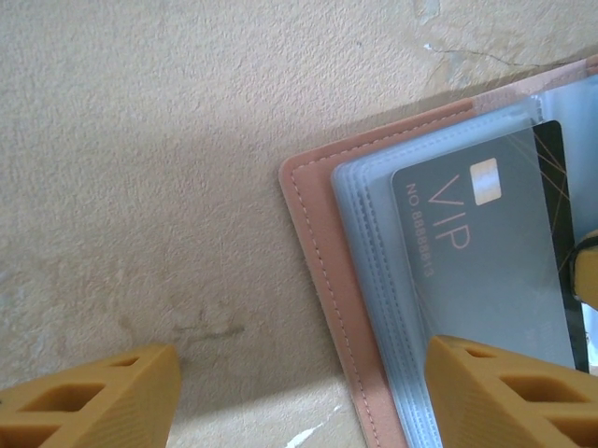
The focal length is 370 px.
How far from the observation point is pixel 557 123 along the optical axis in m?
0.101

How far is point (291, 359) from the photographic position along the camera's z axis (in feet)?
0.339

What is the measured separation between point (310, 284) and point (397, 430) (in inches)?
2.26

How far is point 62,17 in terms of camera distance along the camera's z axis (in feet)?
0.262

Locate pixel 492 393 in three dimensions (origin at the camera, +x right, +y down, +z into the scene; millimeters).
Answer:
(34, 30, 63)

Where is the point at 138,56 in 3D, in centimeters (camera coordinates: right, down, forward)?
(-3.7, -3.9, 8.5)

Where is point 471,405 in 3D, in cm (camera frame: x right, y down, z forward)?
(3.4, 3.6, 7.0)

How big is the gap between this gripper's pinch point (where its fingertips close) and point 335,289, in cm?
2.0

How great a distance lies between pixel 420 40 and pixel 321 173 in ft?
0.154

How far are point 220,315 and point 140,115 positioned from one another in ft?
0.177

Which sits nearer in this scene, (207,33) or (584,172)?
(207,33)

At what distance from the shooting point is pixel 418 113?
103 mm

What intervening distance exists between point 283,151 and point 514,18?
3.19 inches

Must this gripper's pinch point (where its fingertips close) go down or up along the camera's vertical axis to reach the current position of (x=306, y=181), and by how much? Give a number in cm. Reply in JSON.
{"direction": "up", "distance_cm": 4.5}

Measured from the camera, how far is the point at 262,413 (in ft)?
0.339

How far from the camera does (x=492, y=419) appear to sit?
0.062 meters

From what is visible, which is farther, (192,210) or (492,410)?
(192,210)

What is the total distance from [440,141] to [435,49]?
29 mm

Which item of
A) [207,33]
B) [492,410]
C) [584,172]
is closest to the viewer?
[492,410]

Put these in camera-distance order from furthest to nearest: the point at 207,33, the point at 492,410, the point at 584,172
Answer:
the point at 584,172, the point at 207,33, the point at 492,410

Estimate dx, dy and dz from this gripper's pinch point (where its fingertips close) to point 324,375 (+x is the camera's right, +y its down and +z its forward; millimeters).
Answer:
(8, 11, 13)

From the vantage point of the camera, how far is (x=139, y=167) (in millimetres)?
88

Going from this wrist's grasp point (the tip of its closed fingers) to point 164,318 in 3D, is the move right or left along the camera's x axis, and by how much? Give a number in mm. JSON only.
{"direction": "left", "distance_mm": 34}

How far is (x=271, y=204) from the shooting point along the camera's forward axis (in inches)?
3.79

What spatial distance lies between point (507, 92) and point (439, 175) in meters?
0.040

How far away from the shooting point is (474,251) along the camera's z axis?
100 millimetres

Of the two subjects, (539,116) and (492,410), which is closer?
(492,410)
